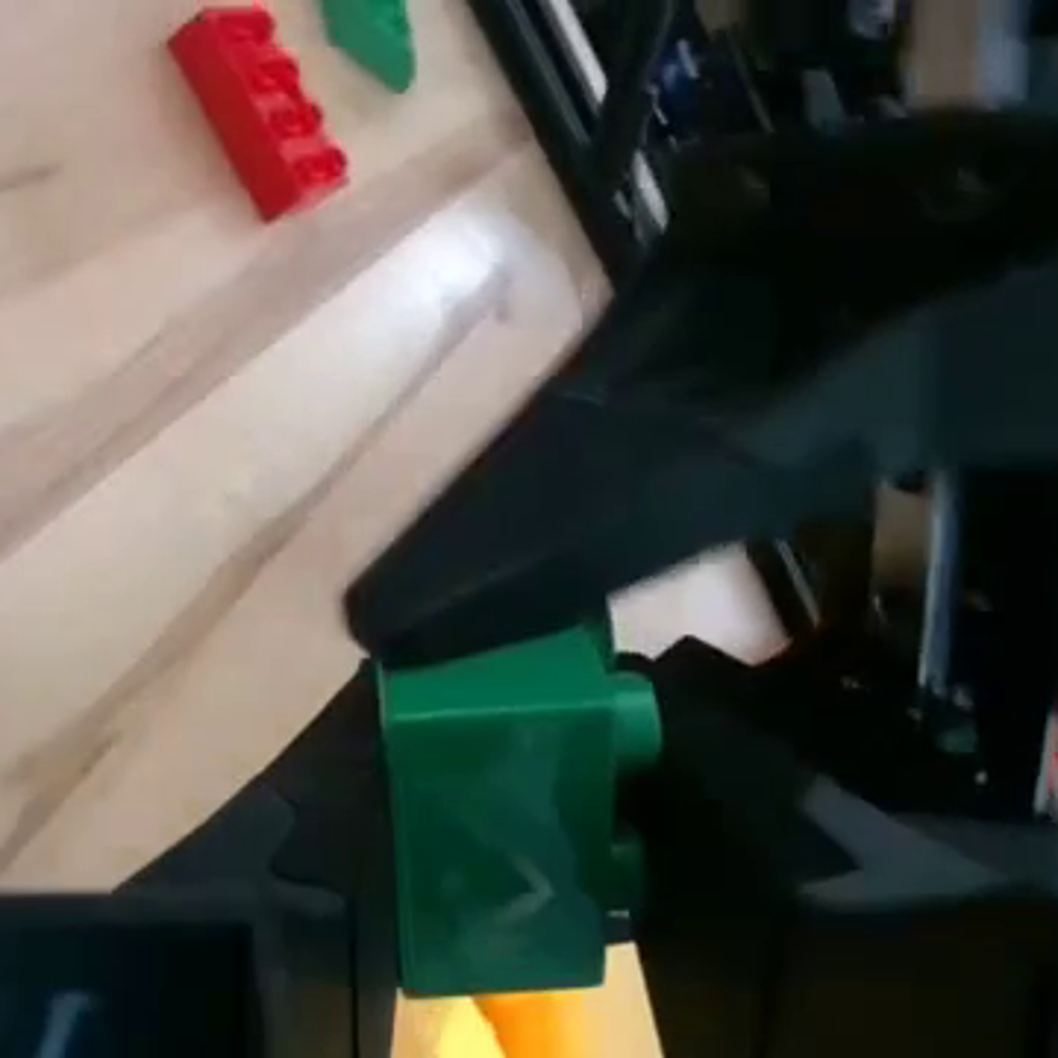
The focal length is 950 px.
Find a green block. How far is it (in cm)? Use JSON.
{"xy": [489, 809], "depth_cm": 7.9}
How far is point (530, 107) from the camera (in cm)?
52.6
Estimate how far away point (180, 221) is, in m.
0.277
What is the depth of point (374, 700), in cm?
9.1
